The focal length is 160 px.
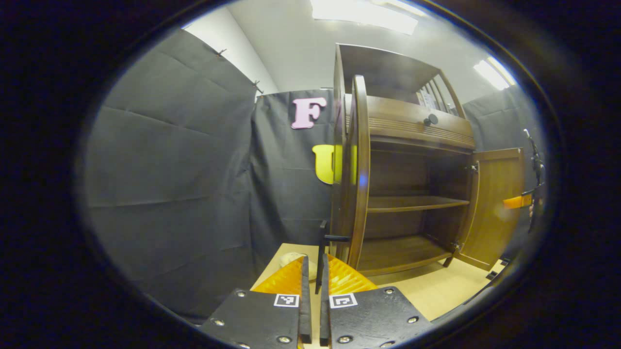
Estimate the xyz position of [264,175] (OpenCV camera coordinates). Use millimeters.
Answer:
(-167, -3, 554)

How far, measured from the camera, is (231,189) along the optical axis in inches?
19.19

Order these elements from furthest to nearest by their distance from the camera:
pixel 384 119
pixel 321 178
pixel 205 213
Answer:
pixel 321 178 > pixel 205 213 > pixel 384 119

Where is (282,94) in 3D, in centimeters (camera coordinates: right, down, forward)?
(-13.0, -43.4, 62.0)

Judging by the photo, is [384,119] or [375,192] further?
[375,192]

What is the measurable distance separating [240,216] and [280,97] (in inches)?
23.77

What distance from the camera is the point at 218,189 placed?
0.44m

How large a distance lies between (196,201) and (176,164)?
5.26 inches

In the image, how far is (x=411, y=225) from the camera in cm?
38.0

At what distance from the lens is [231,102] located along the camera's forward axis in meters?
0.49

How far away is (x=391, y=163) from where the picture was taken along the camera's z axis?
1.317 feet

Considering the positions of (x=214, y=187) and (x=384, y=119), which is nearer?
(x=384, y=119)

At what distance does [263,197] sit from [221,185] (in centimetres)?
16.6

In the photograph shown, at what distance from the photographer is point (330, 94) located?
576mm

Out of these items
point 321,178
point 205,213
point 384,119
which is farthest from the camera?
point 321,178

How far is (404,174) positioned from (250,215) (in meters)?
0.56

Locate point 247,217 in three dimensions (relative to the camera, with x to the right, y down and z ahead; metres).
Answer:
(-0.243, 0.182, 0.546)

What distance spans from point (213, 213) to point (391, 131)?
0.52 metres

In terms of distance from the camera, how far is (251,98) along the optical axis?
0.60m

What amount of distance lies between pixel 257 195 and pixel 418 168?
569 millimetres

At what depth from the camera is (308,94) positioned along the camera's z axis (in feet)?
1.97

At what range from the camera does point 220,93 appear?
1.389 feet

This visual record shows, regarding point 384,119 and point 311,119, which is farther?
point 311,119
